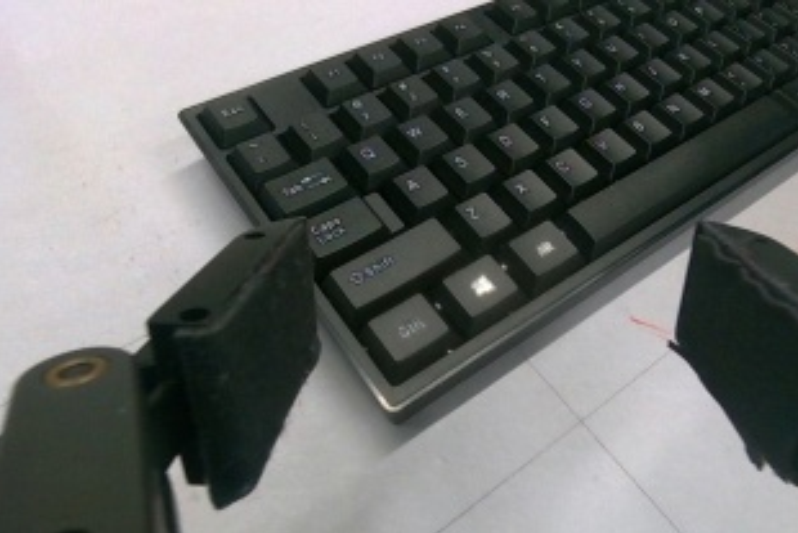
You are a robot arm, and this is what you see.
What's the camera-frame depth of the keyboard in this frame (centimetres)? From where the picture was taken, the keyboard is about 18.4 centimetres away.
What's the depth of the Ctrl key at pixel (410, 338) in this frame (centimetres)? From where the picture was taken, the Ctrl key at pixel (410, 338) is about 14.5 centimetres away.
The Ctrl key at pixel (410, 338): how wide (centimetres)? The Ctrl key at pixel (410, 338) measures 2.0 centimetres across.
